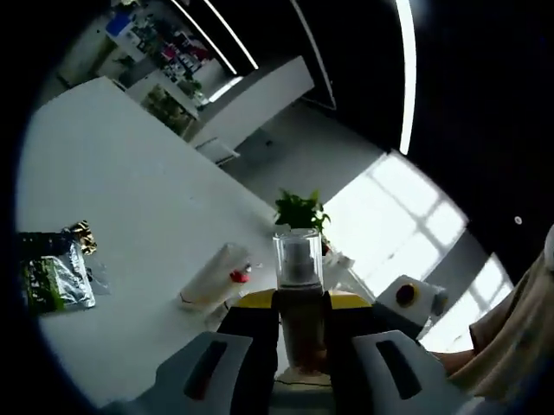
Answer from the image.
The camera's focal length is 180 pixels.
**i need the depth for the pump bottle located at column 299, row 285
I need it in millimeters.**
The pump bottle located at column 299, row 285 lies at roughly 105 mm from the camera.

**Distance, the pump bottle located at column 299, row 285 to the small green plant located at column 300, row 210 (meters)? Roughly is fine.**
Taking depth into account, the pump bottle located at column 299, row 285 and the small green plant located at column 300, row 210 are 0.99 m apart.

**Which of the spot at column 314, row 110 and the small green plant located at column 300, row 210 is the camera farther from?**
Comparing how far the spot at column 314, row 110 and the small green plant located at column 300, row 210 are from the camera, the farther is the spot at column 314, row 110.

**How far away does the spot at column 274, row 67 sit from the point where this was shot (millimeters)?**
Looking through the camera, the spot at column 274, row 67 is about 2078 mm away.

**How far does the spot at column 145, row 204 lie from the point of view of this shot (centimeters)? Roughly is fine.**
From where the picture was taken, the spot at column 145, row 204 is about 34 cm away.

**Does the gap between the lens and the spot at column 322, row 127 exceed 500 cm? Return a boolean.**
false

